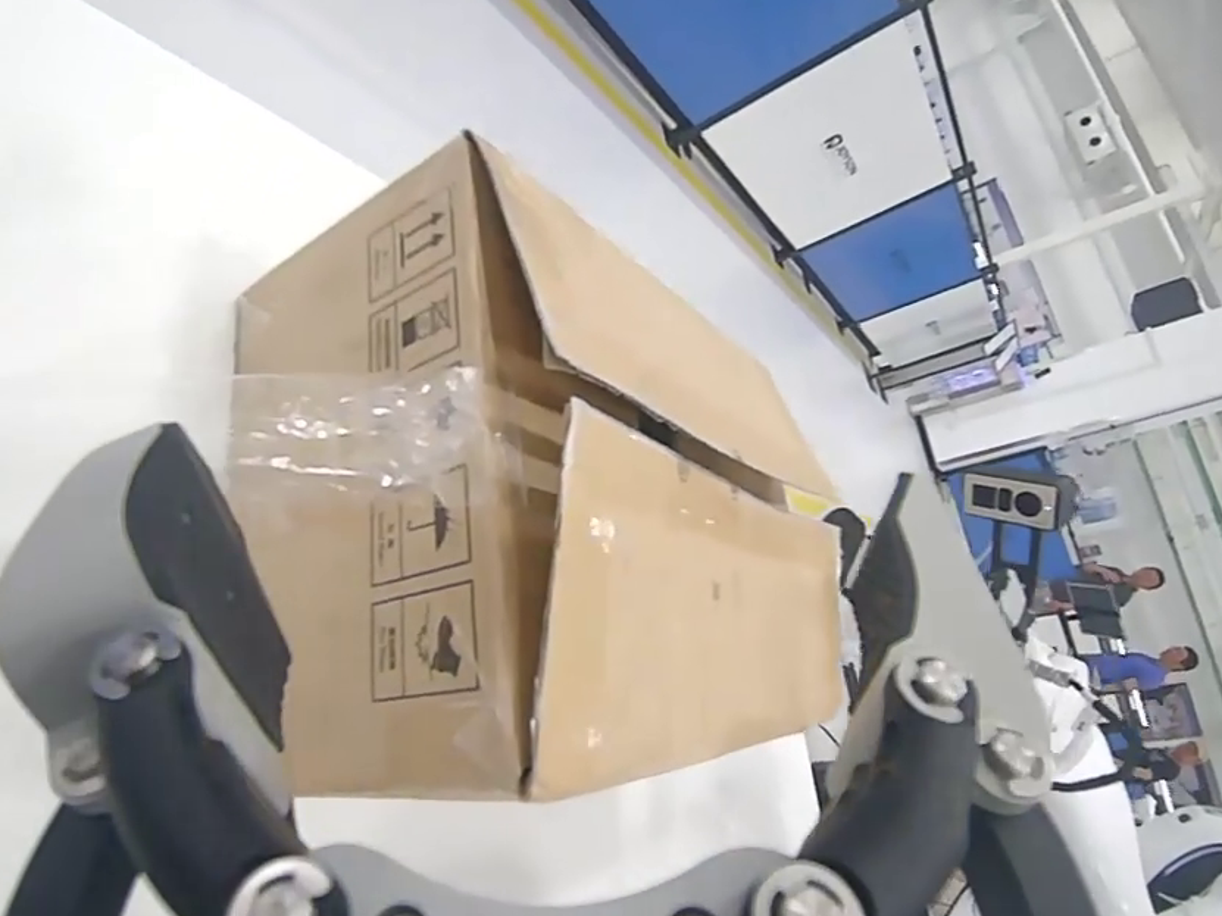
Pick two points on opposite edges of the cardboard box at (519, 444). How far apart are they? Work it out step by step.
Physical size ≈ 23.8 cm
Endpoints: (454, 142), (594, 789)
Size in pixels = √((594 - 454)² + (789 - 142)²) = 662 px
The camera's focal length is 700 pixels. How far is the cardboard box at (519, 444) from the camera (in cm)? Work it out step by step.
Distance = focal length × physical size / size in pixels = 700 × 23.8 / 662 = 25.2 cm
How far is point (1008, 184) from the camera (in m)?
5.287
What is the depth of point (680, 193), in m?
3.119
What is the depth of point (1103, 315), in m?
5.258
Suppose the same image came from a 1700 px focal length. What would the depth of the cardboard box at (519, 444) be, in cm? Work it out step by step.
Distance = focal length × physical size / size in pixels = 1700 × 23.8 / 662 = 61.1 cm
